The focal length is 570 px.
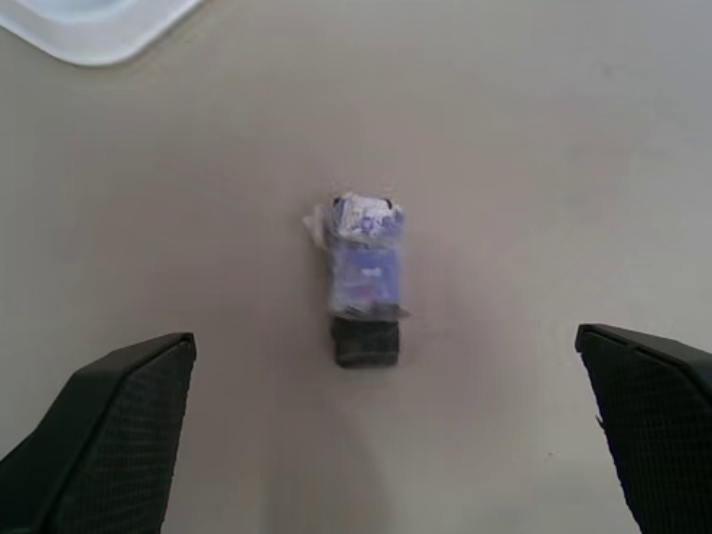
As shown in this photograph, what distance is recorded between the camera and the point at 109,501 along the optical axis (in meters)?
0.06

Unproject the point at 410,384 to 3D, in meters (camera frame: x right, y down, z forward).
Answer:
(0.016, 0.034, 0.162)

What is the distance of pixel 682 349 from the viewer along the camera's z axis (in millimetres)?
80

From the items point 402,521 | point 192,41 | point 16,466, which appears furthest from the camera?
point 192,41

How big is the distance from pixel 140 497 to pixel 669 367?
0.07 meters

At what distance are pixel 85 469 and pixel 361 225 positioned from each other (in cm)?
12.5

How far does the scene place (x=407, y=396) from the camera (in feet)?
0.52

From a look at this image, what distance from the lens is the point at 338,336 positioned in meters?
0.17

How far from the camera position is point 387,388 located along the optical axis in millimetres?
161

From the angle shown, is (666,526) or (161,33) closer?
(666,526)

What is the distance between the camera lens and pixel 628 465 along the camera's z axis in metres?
0.08

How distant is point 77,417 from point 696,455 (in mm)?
75

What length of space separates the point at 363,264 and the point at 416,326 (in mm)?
25

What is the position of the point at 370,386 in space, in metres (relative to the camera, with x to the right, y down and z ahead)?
(0.004, 0.034, 0.161)

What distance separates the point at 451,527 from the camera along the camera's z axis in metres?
0.14

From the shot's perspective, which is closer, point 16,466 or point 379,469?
point 16,466

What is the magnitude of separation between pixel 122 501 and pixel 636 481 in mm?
71

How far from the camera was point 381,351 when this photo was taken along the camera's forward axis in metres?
0.16

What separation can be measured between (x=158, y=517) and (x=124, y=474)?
1.6cm

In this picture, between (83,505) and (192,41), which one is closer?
(83,505)

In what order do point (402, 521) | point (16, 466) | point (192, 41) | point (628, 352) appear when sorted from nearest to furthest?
point (16, 466) < point (628, 352) < point (402, 521) < point (192, 41)

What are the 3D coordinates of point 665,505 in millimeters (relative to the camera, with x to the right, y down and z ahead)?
(42, 32, 75)

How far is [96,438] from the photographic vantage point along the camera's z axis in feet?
0.20
